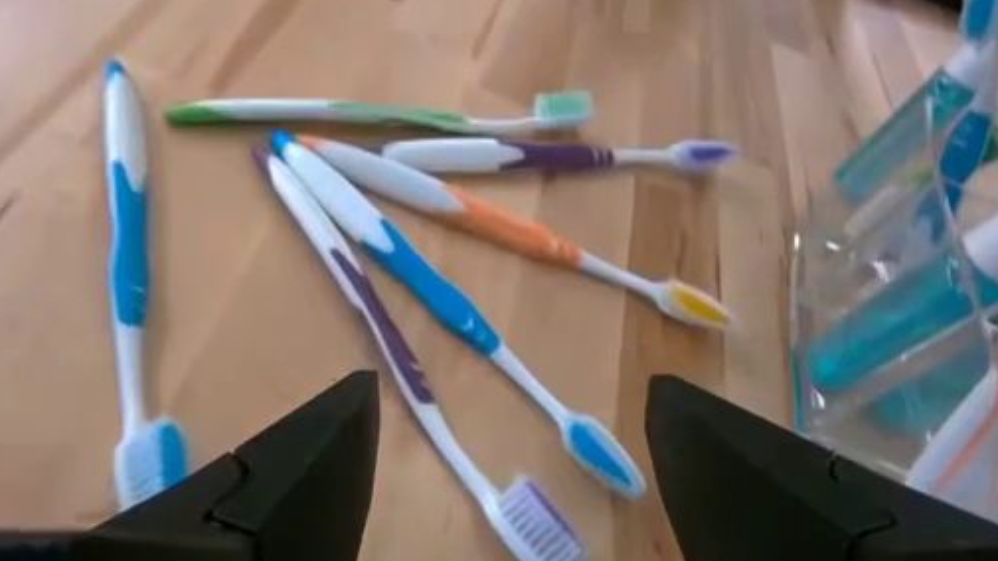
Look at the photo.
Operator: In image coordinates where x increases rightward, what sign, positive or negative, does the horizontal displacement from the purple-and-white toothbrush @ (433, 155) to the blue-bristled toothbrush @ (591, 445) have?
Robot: positive
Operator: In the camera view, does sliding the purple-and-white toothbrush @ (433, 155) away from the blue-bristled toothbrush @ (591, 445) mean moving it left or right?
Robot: left
